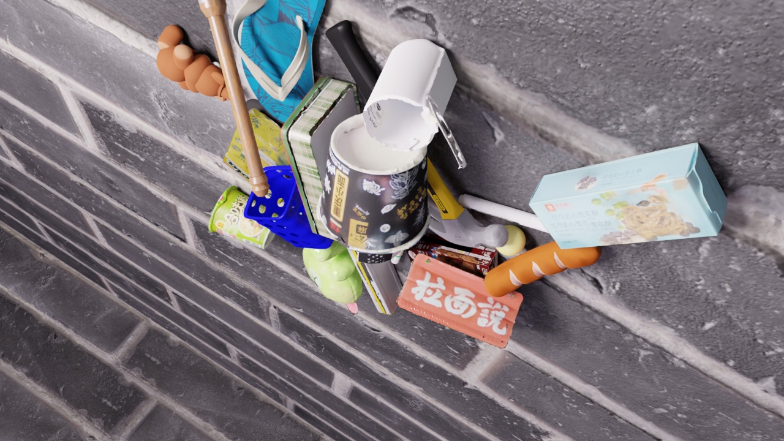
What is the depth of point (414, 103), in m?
0.508
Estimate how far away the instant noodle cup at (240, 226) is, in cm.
106.7
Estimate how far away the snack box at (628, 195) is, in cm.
57.3
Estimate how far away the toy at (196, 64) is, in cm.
80.4
